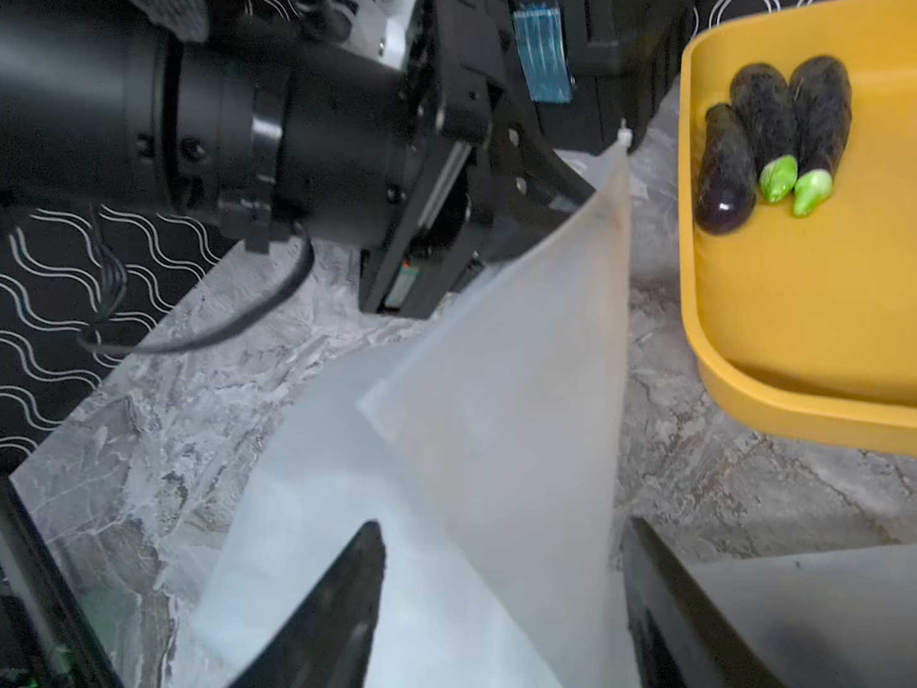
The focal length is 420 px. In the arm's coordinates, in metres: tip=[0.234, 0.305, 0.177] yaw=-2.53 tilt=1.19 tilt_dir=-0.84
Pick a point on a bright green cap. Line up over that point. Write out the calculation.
Bright green cap: pixel (815, 185)
Spot straight below the gripper: (597, 630)
Offset right in the image ~ 0.191 m
Offset up in the image ~ 0.238 m
Image right, in the arm's axes = (cos(yaw), sin(yaw)) = (cos(-2.53), sin(-2.53)) = (-0.819, -0.574)
Image up, in the arm's axes = (-sin(yaw), cos(yaw)) = (0.574, -0.819)
Move = offset right * image right + offset up * image up = 0.191 * (-0.819, -0.574) + 0.238 * (0.574, -0.819) = (-0.020, -0.305) m
Goal = tip + move = (0.234, 0.305) + (-0.020, -0.305) = (0.214, 0.000) m
Distance to move = sqrt((-0.020)**2 + (-0.305)**2) = 0.306 m
Lined up before moving (within 0.02 m)? 0.306 >= 0.02, so no
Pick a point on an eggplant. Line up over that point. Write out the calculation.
Eggplant: pixel (760, 99)
Spot straight below the gripper: (597, 630)
Offset right in the image ~ 0.186 m
Offset up in the image ~ 0.334 m
Image right, in the arm's axes = (cos(yaw), sin(yaw)) = (cos(-2.53), sin(-2.53)) = (-0.819, -0.574)
Image up, in the arm's axes = (-sin(yaw), cos(yaw)) = (0.574, -0.819)
Move = offset right * image right + offset up * image up = 0.186 * (-0.819, -0.574) + 0.334 * (0.574, -0.819) = (0.039, -0.380) m
Goal = tip + move = (0.234, 0.305) + (0.039, -0.380) = (0.273, -0.075) m
Distance to move = sqrt(0.039**2 + (-0.380)**2) = 0.382 m
Lined up before moving (within 0.02 m)? 0.382 >= 0.02, so no
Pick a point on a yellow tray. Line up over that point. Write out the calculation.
Yellow tray: pixel (915, 321)
Spot straight below the gripper: (597, 630)
Offset right in the image ~ 0.214 m
Offset up in the image ~ 0.141 m
Image right, in the arm's axes = (cos(yaw), sin(yaw)) = (cos(-2.53), sin(-2.53)) = (-0.819, -0.574)
Image up, in the arm's axes = (-sin(yaw), cos(yaw)) = (0.574, -0.819)
Move = offset right * image right + offset up * image up = 0.214 * (-0.819, -0.574) + 0.141 * (0.574, -0.819) = (-0.094, -0.238) m
Goal = tip + move = (0.234, 0.305) + (-0.094, -0.238) = (0.140, 0.067) m
Distance to move = sqrt((-0.094)**2 + (-0.238)**2) = 0.256 m
Lined up before moving (within 0.02 m)? 0.256 >= 0.02, so no
